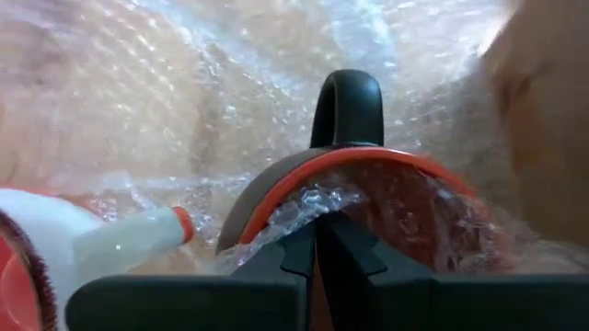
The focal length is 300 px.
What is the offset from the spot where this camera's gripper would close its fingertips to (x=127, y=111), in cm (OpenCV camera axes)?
(-9.5, -4.6, 4.1)

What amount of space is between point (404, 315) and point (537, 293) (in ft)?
0.054

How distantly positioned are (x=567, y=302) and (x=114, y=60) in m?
0.187

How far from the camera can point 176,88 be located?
0.156 meters

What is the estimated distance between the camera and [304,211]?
0.294ft

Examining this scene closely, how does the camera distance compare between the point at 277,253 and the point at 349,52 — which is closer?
the point at 277,253

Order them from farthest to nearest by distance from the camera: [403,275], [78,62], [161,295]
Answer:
[78,62], [403,275], [161,295]

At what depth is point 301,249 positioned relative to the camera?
0.224ft

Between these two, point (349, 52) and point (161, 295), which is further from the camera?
point (349, 52)

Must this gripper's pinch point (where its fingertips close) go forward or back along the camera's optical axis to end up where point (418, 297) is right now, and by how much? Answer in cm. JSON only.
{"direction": "back", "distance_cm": 7.0}

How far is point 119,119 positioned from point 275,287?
148 mm

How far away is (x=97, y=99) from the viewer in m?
0.148

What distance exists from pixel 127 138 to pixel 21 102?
0.052 metres

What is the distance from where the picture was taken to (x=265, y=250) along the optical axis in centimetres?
6.8

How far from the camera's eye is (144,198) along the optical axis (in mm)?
151

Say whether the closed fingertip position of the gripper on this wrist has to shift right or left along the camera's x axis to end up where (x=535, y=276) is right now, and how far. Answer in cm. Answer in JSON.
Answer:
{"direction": "right", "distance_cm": 1.9}

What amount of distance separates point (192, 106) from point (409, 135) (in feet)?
0.416

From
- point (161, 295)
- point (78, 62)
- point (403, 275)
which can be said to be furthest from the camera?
point (78, 62)

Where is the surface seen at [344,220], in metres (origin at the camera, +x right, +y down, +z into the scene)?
(0.015, 0.016, 0.087)

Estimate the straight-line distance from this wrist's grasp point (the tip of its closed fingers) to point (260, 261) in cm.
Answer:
5.0

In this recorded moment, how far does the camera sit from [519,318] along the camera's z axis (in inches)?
1.48

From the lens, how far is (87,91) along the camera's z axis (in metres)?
0.148

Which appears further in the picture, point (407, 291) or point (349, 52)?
point (349, 52)

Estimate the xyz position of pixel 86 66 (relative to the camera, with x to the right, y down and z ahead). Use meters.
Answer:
(-0.106, -0.051, 0.150)

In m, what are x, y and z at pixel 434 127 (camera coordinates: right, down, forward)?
(0.087, -0.024, 0.184)

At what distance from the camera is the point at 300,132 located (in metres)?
0.168
